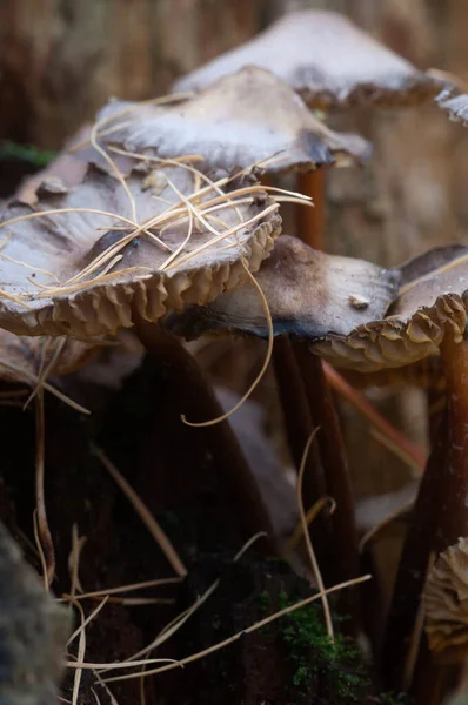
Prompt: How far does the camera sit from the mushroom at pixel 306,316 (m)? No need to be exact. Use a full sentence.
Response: The estimated depth of the mushroom at pixel 306,316 from the camera is 0.20 meters.

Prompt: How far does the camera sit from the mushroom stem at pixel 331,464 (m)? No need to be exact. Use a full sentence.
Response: The estimated depth of the mushroom stem at pixel 331,464 from the camera is 0.23 meters.

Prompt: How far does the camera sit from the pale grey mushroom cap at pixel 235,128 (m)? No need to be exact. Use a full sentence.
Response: The estimated depth of the pale grey mushroom cap at pixel 235,128 from the camera is 0.22 meters.

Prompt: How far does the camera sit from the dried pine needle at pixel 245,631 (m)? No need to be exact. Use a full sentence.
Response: The estimated depth of the dried pine needle at pixel 245,631 from the camera is 0.21 meters.

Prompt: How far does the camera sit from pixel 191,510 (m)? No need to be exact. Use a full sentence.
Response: The estimated depth of pixel 191,510 from the camera is 0.24 meters.

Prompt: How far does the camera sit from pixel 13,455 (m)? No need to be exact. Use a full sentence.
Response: The estimated depth of pixel 13,455 from the camera is 0.23 meters.

